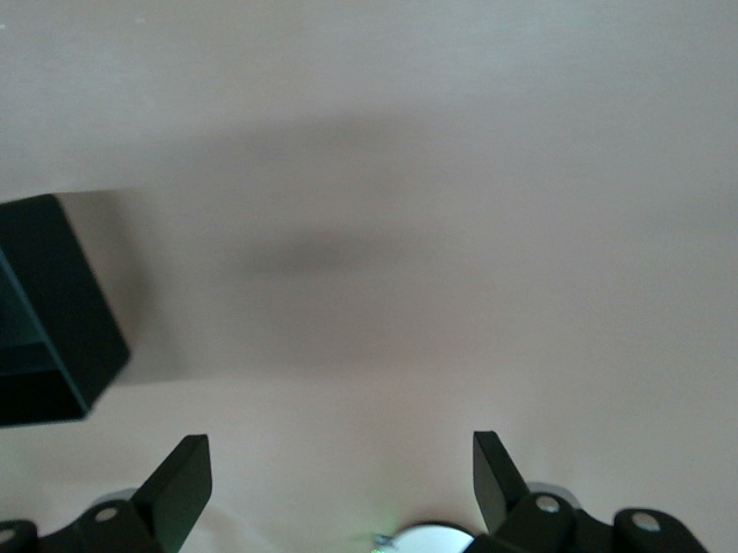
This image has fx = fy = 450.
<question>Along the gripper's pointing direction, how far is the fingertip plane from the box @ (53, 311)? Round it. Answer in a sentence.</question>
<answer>Moving straight along its axis, the tool tip reaches the level of the box @ (53, 311) after 0.29 meters.</answer>
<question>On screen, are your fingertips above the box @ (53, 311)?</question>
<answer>No.</answer>
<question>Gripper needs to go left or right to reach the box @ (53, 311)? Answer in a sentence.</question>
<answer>To grasp the box @ (53, 311), the jaws have to slide left.</answer>
